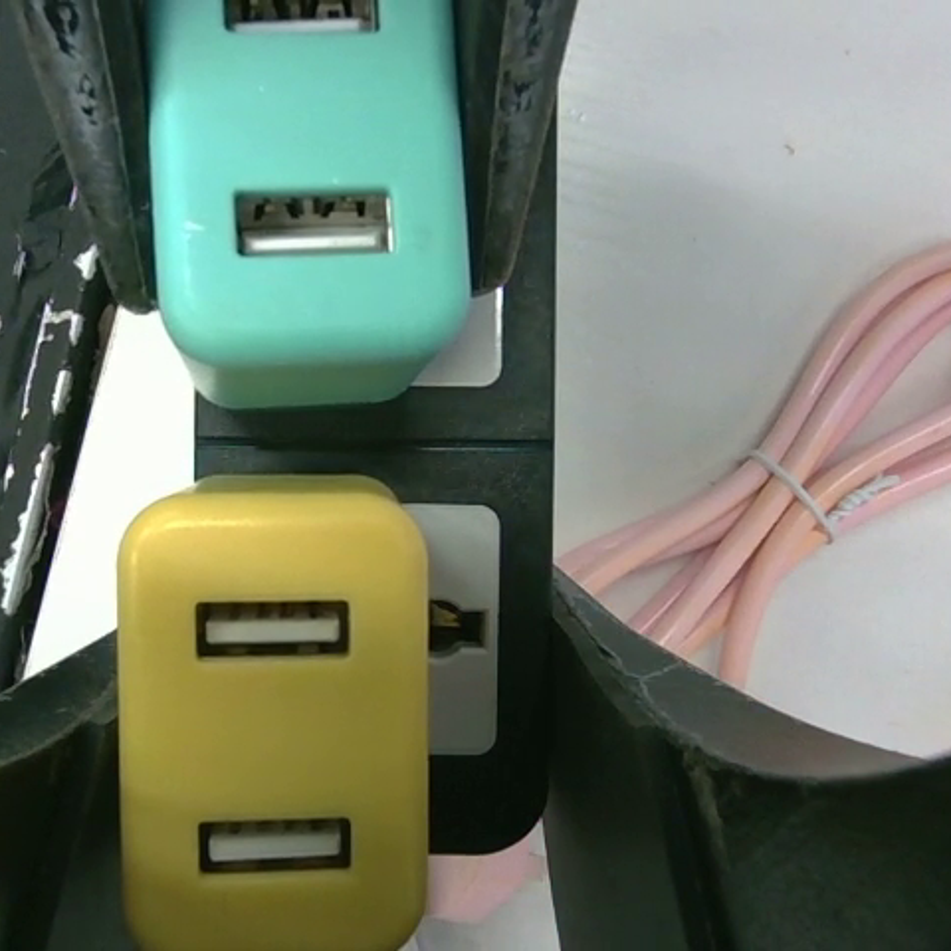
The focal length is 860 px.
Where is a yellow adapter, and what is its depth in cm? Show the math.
Position in the image: (272, 563)
Edge pixels: (119, 713), (426, 713)
Size in pixels = 426 - 119 = 307 px
Physical size: about 2.5 cm
Distance from the camera = focal length * physical size / size in pixels = 860 * 2.5 / 307 = 7.0 cm
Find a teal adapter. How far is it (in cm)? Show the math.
Position in the image: (302, 88)
Edge pixels: (152, 207), (465, 191)
Size in pixels = sqrt((465 - 152)^2 + (207 - 191)^2) = 313 px
Physical size: about 2.5 cm
Distance from the camera = focal length * physical size / size in pixels = 860 * 2.5 / 313 = 6.9 cm
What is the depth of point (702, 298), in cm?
21.6
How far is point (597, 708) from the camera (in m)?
0.092
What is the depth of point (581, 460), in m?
0.221
